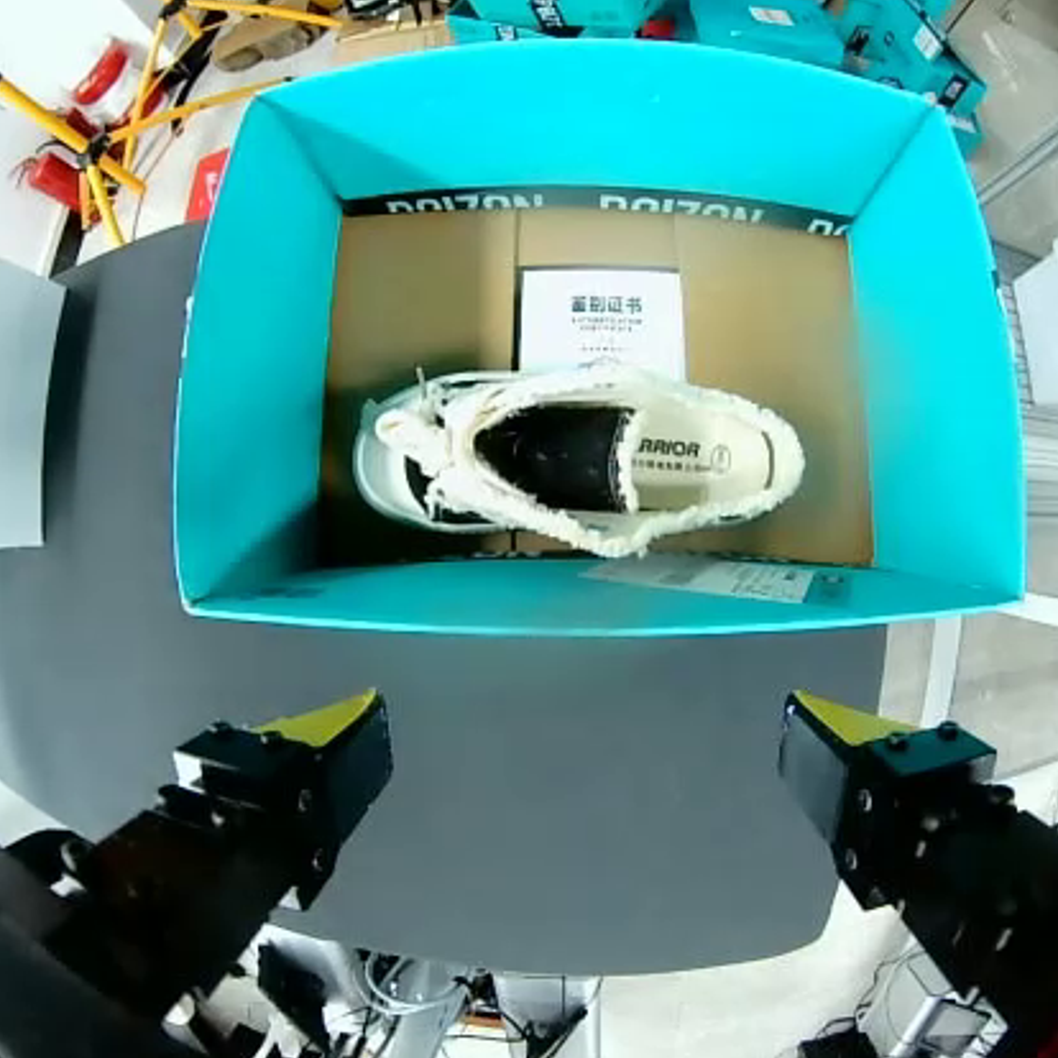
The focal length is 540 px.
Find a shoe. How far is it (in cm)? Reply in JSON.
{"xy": [606, 458], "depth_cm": 26.9}
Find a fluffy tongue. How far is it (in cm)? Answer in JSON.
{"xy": [555, 456], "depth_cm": 27.8}
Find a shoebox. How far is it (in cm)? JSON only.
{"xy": [374, 241], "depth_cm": 34.1}
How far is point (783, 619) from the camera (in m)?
0.195
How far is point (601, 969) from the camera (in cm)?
35.4
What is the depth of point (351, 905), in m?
0.350
